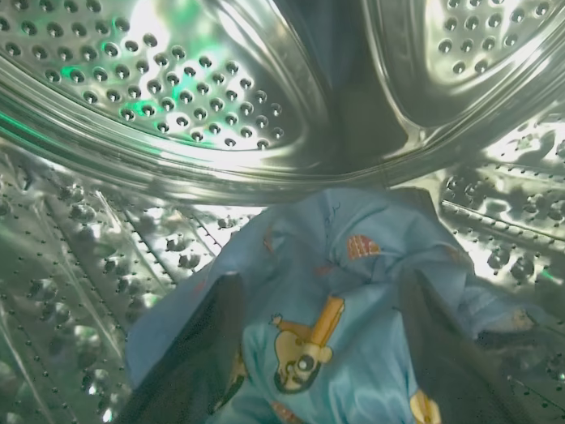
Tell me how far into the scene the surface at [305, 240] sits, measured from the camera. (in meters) 0.240 m.
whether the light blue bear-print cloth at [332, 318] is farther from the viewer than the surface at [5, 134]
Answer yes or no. No.
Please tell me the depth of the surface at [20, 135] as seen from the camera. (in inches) 10.7 in.
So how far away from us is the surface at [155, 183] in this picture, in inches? 12.1 in.
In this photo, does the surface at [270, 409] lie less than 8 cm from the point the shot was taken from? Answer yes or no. No.
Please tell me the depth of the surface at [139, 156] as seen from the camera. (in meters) 0.305 m.
